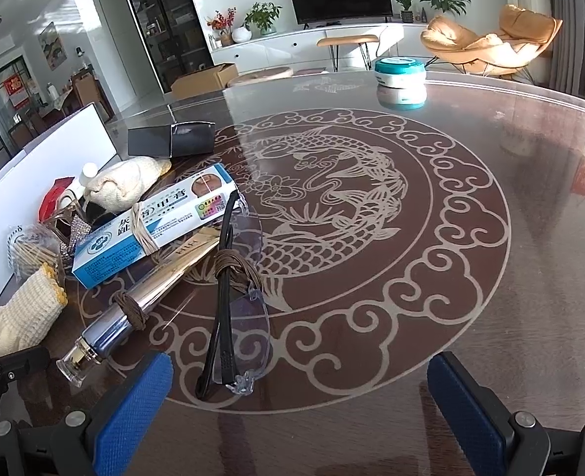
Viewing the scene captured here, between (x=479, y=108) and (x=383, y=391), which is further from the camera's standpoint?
(x=479, y=108)

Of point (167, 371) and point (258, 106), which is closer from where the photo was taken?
point (167, 371)

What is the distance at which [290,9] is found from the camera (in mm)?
2288

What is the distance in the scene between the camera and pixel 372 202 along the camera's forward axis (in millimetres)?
201

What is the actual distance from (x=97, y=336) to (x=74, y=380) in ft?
0.100

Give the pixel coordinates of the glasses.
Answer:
[234,302]

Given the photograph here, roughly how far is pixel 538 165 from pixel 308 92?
0.320 metres

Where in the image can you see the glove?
(21, 317)

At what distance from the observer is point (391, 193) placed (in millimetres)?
204

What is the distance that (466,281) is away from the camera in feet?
0.462

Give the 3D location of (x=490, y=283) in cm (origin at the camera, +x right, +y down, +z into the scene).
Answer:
(10.5, 2.2, 13.5)

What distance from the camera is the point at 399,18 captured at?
2.067 metres

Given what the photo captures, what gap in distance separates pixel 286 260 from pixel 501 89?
1.419ft

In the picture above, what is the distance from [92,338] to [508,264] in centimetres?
23.9

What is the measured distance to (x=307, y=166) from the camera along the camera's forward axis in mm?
251

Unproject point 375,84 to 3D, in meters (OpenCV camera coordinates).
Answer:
(0.119, -0.225, 0.391)

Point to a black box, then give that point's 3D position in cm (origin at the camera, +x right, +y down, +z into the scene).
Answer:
[172, 140], at (-11.5, -9.6, 26.8)

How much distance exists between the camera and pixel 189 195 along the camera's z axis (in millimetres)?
213

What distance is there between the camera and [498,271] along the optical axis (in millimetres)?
139

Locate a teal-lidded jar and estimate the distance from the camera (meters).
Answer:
[402, 72], 0.347 meters
